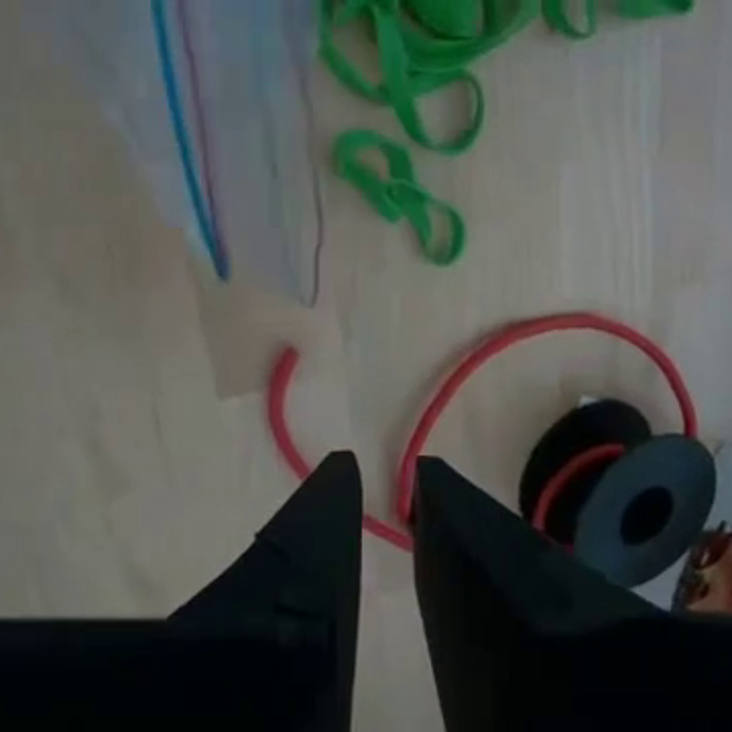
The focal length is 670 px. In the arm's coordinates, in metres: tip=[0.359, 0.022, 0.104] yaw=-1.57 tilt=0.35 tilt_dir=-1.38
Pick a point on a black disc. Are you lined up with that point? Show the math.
Black disc: at (645, 511)
Spot straight below the gripper: (238, 335)
Offset right in the picture ≈ 0.149 m
Offset up in the picture ≈ -0.075 m
Picture right, in the arm's axes = (cos(yaw), sin(yaw)) = (cos(-1.57), sin(-1.57)) = (0.001, -1.000)
Picture up, in the arm's axes = (-sin(yaw), cos(yaw)) = (1.000, 0.001)
Move = offset right × picture right + offset up × picture up = 0.149 × (0.001, -1.000) + (-0.075) × (1.000, 0.001) = (-0.075, -0.149) m
New position = tip + move = (0.359, 0.022) + (-0.075, -0.149) = (0.284, -0.127) m
Length of the move = √((-0.075)² + (-0.149)²) = 0.167 m
Lined up (within 0.02 m)? 0.167 ≥ 0.02, so no
